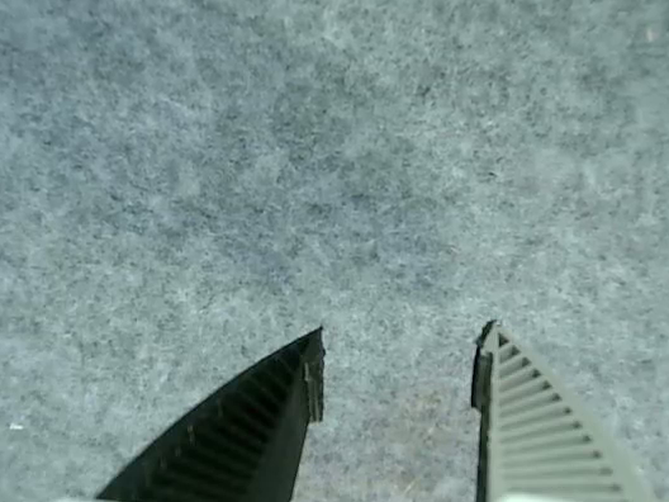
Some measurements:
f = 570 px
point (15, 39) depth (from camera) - 13 cm
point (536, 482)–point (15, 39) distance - 14 cm
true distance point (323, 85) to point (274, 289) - 5 cm
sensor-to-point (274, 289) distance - 14 cm
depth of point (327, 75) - 13 cm
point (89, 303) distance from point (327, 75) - 8 cm
